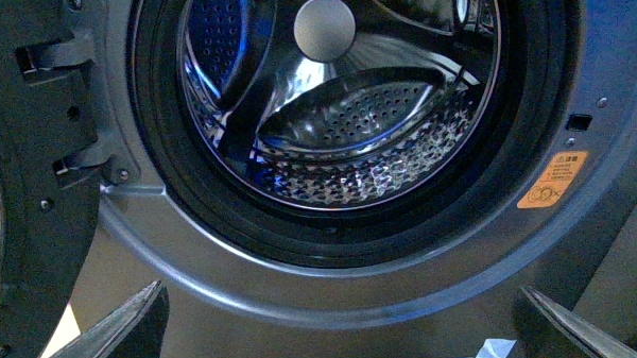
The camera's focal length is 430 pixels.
what correction lines the end effector up with the machine at pixel (276, 329)? horizontal and vertical
Roughly is fine.

Left 0.03 metres, down 0.32 metres

Camera distance of the machine at pixel (276, 329)? Roughly is fine.

0.53 metres

